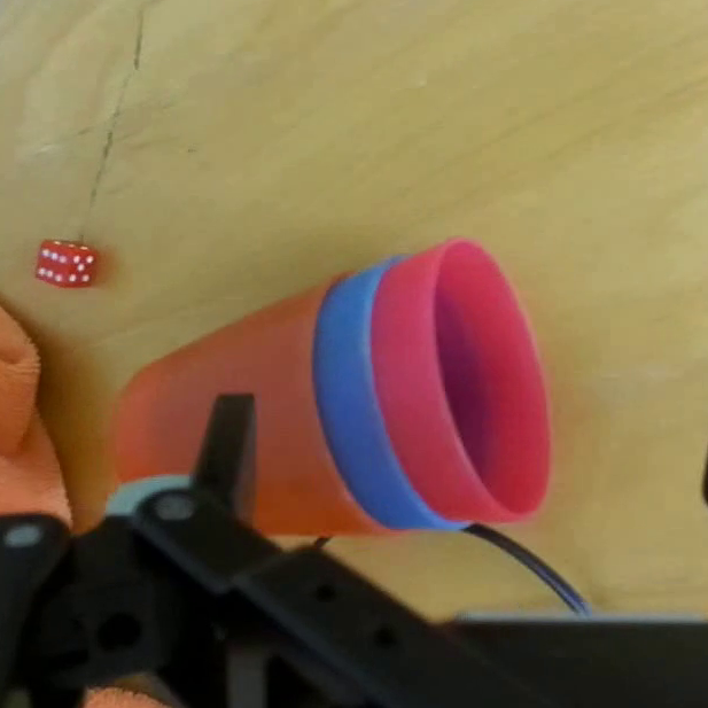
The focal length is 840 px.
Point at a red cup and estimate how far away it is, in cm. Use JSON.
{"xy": [492, 380], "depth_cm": 24.6}
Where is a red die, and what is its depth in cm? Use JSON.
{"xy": [69, 259], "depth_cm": 31.3}
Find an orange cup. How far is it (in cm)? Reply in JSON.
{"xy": [253, 357], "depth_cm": 22.7}
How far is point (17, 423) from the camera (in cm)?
32.1
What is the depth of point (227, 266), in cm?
30.3
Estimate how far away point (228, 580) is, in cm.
9.5
